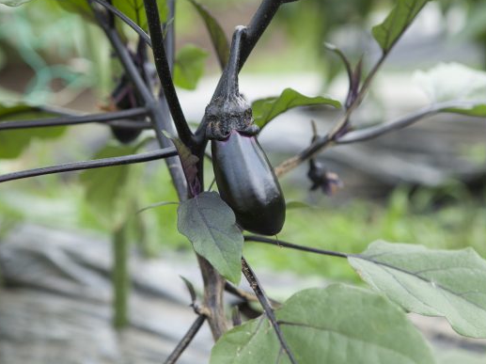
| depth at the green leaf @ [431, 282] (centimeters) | 82 |
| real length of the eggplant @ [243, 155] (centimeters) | 16 |
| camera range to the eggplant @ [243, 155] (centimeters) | 72 |
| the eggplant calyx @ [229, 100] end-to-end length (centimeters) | 8 |
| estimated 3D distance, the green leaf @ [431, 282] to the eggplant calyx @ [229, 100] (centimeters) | 25 |
